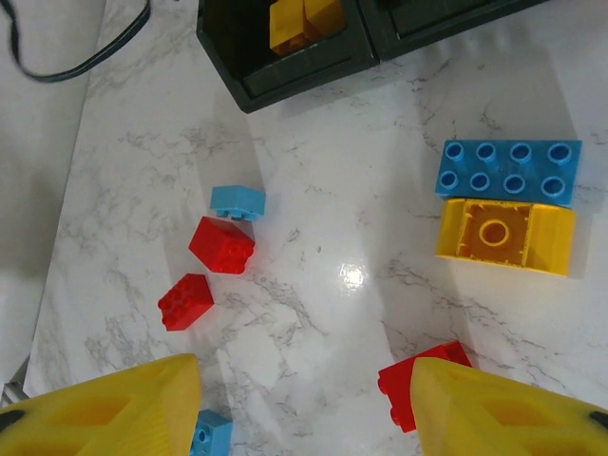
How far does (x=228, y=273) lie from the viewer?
0.995 ft

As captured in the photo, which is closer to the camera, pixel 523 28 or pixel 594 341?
pixel 594 341

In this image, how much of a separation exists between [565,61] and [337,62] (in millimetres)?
126

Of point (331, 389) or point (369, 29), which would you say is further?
point (331, 389)

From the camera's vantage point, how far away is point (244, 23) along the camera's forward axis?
297mm

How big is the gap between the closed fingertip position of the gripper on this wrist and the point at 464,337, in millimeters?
144

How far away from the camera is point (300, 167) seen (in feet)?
0.967

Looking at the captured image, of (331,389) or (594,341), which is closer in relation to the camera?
(594,341)

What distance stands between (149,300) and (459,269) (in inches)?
12.26

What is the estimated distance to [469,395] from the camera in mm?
69

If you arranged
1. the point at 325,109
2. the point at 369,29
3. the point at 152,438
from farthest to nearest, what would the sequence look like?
the point at 325,109, the point at 369,29, the point at 152,438

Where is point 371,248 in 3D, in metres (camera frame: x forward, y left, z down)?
(0.247, -0.045, 0.011)

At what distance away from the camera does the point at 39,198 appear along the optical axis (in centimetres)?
60.7

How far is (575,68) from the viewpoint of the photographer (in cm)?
19.3

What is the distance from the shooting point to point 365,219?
25.3cm

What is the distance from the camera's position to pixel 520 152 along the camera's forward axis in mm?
183

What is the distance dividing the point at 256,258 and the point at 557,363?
210mm

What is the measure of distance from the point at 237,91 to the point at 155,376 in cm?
25.7

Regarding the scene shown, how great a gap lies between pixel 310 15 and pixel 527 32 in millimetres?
142

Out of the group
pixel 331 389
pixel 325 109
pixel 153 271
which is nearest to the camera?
pixel 331 389

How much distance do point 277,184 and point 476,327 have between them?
0.590 feet

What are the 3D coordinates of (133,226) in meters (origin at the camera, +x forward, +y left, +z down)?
(0.434, 0.199, -0.005)

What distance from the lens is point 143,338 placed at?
38.5 cm

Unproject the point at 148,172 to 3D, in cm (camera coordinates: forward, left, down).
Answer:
(43.3, 18.0, -6.8)

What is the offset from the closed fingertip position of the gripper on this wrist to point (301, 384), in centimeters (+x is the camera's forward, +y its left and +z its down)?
(16.9, 0.2, 7.2)

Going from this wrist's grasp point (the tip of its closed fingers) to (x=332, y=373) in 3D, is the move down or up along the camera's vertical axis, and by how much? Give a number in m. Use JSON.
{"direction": "down", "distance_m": 0.060}

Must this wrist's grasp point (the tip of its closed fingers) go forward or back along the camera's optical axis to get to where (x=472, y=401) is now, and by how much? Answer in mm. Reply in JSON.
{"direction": "back", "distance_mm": 25}
